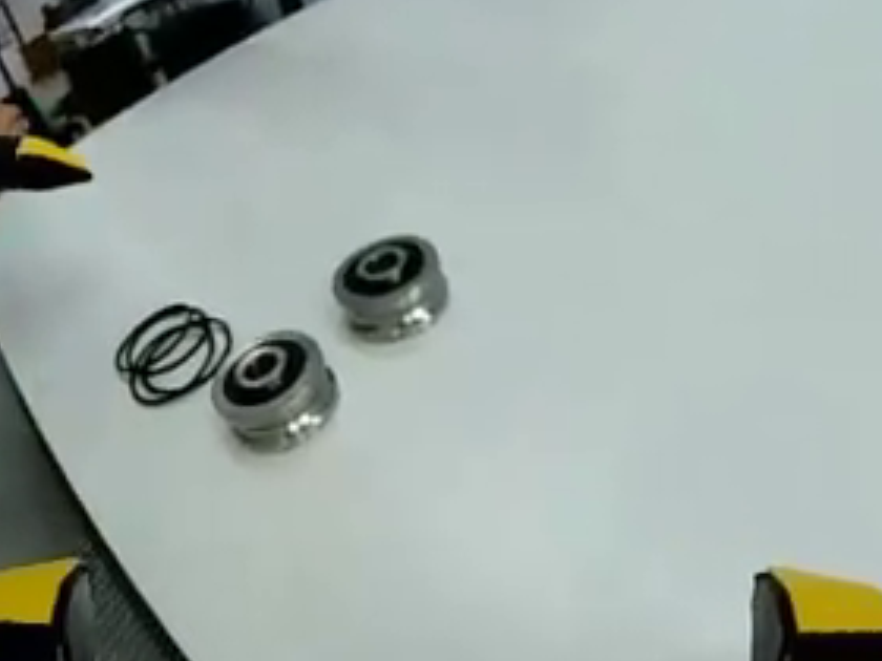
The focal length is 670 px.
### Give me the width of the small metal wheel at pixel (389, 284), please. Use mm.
38 mm.

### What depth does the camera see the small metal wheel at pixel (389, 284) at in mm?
236 mm.

